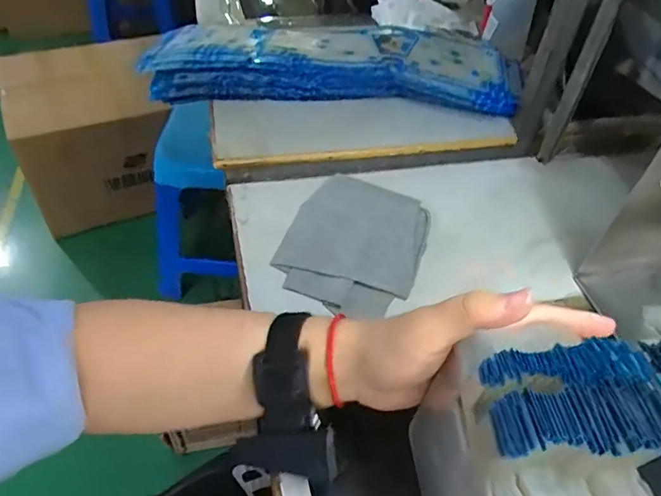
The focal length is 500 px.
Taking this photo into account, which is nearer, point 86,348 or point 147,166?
point 86,348

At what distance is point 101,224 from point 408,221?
1.306m

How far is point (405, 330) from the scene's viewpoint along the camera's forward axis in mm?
284

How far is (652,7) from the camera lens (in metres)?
0.736

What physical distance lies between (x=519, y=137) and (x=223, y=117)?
393 millimetres

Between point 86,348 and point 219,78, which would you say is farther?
point 219,78

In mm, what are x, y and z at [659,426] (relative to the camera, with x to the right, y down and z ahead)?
(149, 81, 227)

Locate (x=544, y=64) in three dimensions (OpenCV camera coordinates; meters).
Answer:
(0.252, -0.217, 0.592)

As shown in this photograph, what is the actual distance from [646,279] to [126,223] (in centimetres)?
147.3

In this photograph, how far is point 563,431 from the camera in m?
0.220

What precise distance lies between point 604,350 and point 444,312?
0.268ft

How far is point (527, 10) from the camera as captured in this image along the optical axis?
74.7cm

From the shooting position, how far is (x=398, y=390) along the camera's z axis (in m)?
0.310

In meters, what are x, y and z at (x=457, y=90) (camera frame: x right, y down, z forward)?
(0.167, -0.206, 0.657)

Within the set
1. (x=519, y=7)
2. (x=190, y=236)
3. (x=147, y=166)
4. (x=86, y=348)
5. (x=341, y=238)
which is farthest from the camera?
(x=190, y=236)

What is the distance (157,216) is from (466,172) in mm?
1251

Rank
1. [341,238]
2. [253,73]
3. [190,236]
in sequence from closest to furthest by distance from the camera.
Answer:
1. [341,238]
2. [253,73]
3. [190,236]

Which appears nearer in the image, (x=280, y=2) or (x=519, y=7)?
(x=519, y=7)

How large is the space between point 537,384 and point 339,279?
0.781 feet

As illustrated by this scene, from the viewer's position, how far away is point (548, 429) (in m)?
0.220

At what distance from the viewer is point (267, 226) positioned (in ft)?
1.718

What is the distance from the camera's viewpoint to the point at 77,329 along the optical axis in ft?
1.171

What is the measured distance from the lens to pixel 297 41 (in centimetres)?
68.2
